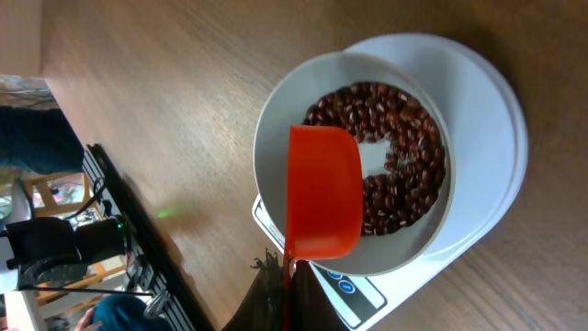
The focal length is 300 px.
The point at (512, 39): more than 100 millimetres from the lens or not? Reply YES or NO.
Answer:
YES
I want to know how far the point at (512, 39) is from the point at (511, 158). Answer in millimeters. Leave out the unit.
Answer:
75
If I'm looking through this camera, how far away is the point at (131, 219) (millimeters)? Leave out the unit.
Answer:
490
What distance separates the point at (532, 148) from the camera (millimeters)? Leave out the unit.
Answer:
174
Is the point at (144, 65) nearer to the point the photo was taken from than the point at (500, 59)? Reply YES or NO.
Answer:
NO
Which one is more distant from the lens: the point at (511, 158) or the point at (373, 181)?
Answer:
point at (373, 181)
How far does the point at (500, 59) sit from the point at (144, 65) (millimeters)? Leave out the unit.
Answer:
433
Give me the direct distance from the point at (532, 148) to the point at (373, 181). Answer in millimeters. Leave out the unit.
Answer:
94
